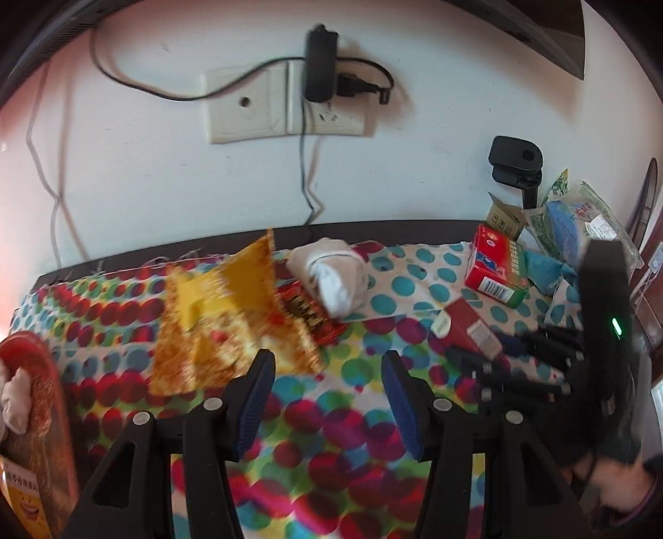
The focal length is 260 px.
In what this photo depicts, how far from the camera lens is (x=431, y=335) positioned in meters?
0.211

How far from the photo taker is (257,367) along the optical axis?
9.6cm

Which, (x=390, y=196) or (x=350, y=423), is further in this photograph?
(x=390, y=196)

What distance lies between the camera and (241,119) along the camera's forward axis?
0.691 ft

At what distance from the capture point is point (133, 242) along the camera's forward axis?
0.278 meters

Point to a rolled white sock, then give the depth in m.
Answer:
(336, 276), 0.185 m

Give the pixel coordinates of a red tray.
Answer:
[45,398]

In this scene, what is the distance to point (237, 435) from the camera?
6.4cm

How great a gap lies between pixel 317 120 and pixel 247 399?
0.262 meters

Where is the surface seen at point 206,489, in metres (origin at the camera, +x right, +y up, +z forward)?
(-0.028, -0.048, 0.040)

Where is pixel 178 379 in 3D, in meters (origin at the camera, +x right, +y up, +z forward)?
(-0.110, -0.069, 0.156)

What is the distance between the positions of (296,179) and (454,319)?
229mm

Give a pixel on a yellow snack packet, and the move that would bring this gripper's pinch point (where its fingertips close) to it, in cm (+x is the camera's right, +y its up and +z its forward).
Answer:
(223,319), offset (-6.8, 1.2, 2.7)

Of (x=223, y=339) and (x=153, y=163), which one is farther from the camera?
(x=153, y=163)

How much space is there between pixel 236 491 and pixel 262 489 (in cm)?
1.8

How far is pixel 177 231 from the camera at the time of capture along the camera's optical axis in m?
0.290

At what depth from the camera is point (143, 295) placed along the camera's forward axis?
225mm

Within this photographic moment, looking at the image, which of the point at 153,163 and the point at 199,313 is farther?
the point at 153,163

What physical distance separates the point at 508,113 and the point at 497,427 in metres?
0.412

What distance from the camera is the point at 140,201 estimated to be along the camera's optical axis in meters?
0.243
